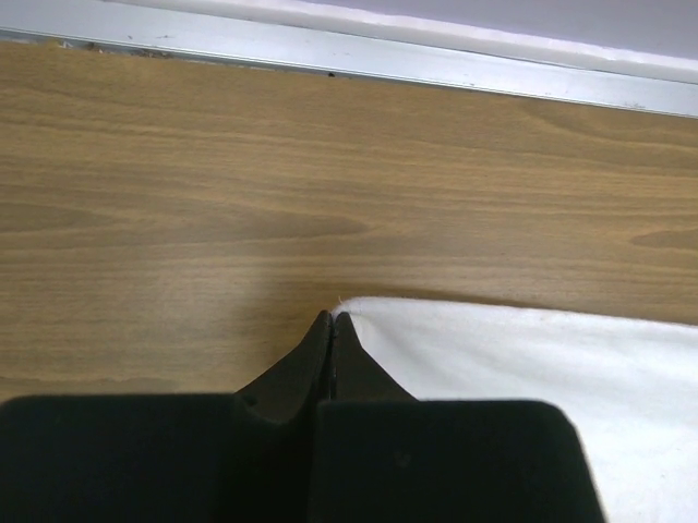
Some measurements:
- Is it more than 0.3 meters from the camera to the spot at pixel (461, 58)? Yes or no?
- No
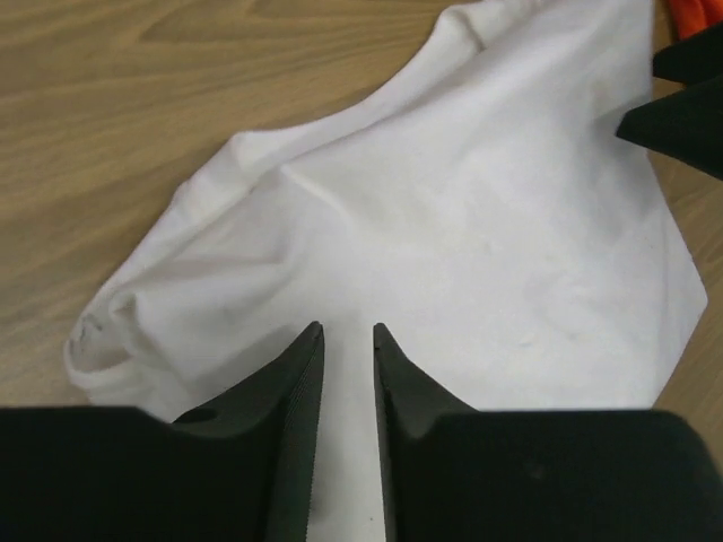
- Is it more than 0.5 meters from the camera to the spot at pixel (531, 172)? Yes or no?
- No
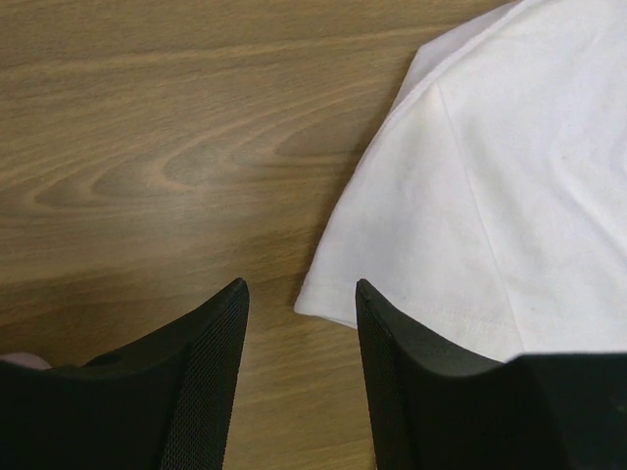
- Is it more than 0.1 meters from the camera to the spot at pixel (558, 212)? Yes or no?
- Yes
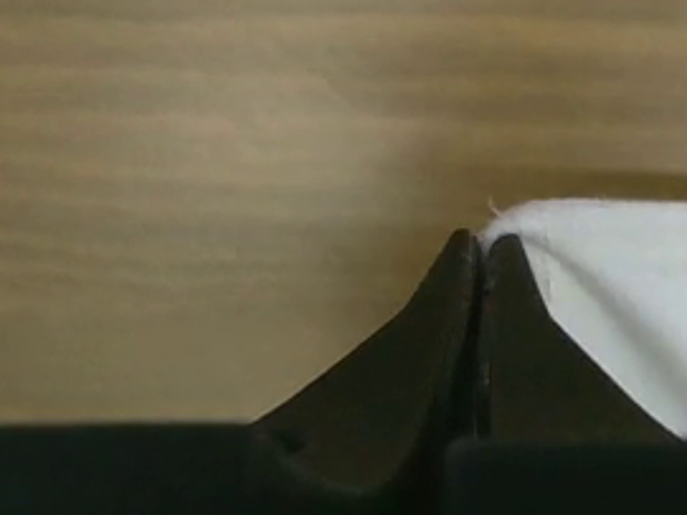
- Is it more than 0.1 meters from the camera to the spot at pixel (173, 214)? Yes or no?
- Yes
